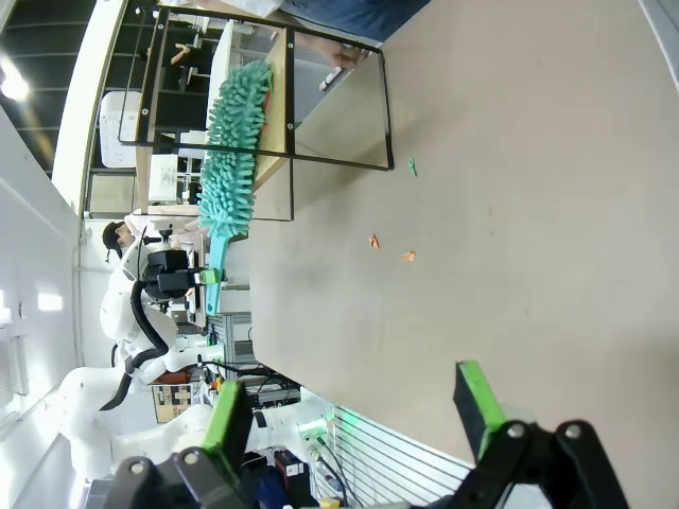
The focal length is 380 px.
The camera sees the spot at 99,175 at a depth of 438 cm.
Depth-wise, the spot at 37,304 exceeds the spot at 224,192 by 255 cm.
From the spot at 452,48 to the spot at 224,192 it is 38 cm.
In the depth comparison of the spot at 71,235 and the spot at 452,48, the closer one is the spot at 452,48.
Compared with the spot at 470,18, the spot at 431,425 is farther from the lens by 8 cm.
